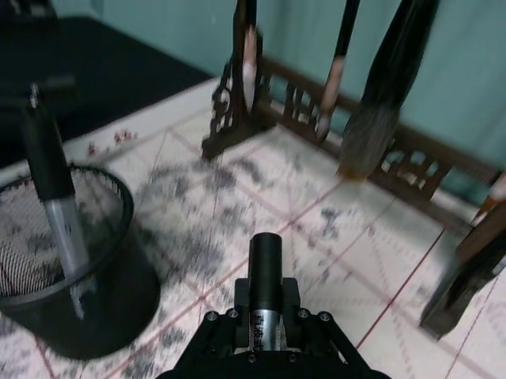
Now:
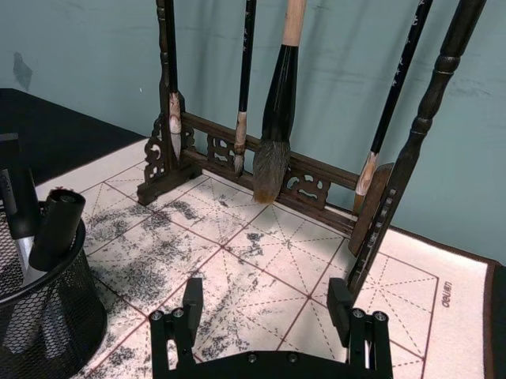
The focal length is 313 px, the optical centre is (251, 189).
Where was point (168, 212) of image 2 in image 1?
[234, 173]
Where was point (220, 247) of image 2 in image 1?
[288, 223]
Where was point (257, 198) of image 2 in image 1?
[343, 173]
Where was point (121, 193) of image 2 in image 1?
[185, 144]
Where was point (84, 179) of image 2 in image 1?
[149, 124]
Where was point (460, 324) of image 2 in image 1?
out of view
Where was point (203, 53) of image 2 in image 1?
out of view
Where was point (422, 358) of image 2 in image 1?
out of view
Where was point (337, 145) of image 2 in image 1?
[456, 108]
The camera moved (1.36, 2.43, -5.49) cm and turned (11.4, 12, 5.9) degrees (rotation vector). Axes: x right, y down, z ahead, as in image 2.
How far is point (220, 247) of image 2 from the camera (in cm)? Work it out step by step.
Same point in image 1: (288, 223)
Lens distortion: small
Corrected for the turn = (288, 223) rotated by (-11.4, -12, -5.9) degrees = (229, 287)
Parallax in y = 287 − 247 = 40 px
Pixels from centre = 287 − 189 = 98 px
Depth = (focal length × move down − pixels from centre × move ahead) / parallax = (313 × 2.43 − 98 × (-5.49)) / 40 = (760.59 − (-538.02)) / 40 = 1298.61 / 40 = 32.5 cm
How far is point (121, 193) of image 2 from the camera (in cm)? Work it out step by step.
Same point in image 1: (185, 144)
Lens distortion: small
Corrected for the turn = (185, 144) rotated by (-11.4, -12, -5.9) degrees = (112, 217)
Parallax in y = 217 − 193 = 24 px
Pixels from centre = 217 − 189 = 28 px
Depth = (focal length × move down − pixels from centre × move ahead) / parallax = (313 × 2.43 − 28 × (-5.49)) / 24 = (760.59 − (-153.72)) / 24 = 914.31 / 24 = 38.1 cm
